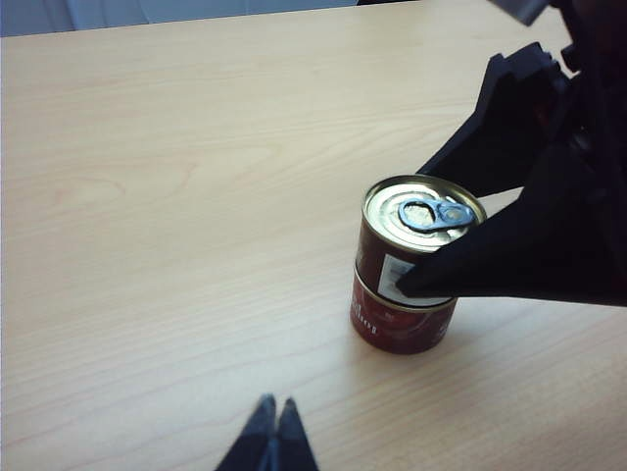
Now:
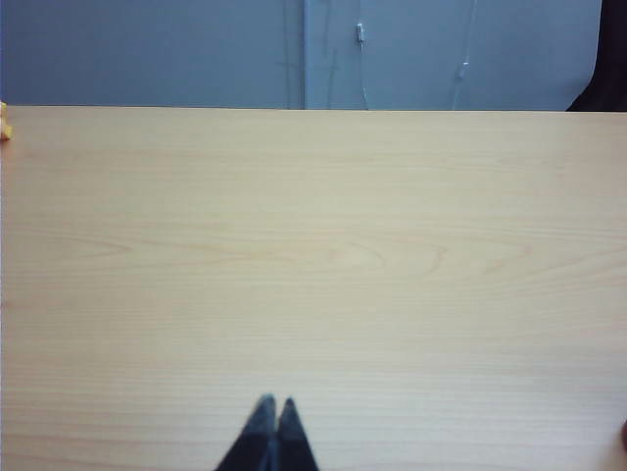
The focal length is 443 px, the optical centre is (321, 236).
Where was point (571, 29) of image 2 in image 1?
out of view
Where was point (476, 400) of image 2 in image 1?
[217, 308]
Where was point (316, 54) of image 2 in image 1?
out of view
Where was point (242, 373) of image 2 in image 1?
out of view
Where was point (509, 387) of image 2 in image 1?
[251, 285]
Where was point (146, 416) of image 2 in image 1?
out of view
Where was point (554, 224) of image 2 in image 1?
[307, 119]
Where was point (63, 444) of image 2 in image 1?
out of view
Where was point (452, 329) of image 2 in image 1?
[197, 244]
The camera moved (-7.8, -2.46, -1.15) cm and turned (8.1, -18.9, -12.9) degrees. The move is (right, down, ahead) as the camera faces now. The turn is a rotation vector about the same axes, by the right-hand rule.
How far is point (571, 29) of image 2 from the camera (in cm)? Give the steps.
In image 1: out of view, so can't triangulate
Depth by eye ≈ 180.3 cm
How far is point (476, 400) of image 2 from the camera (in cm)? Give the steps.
In image 1: (217, 308)
Lens distortion: small
Without the rotation = (217, 308) rotated by (-8.1, 18.9, 12.9) degrees = (343, 362)
Disparity in x = 343 - 476 = -133 px
Pixels from centre = 343 - 321 = 22 px
Depth = (focal length × move right - pixels from centre × move ahead) / disparity = (443 × (-7.8) - 22 × (-1.15)) / (-133) = (-3455.4 - (-25.3)) / (-133) = -3430.1 / (-133) = 25.8 cm
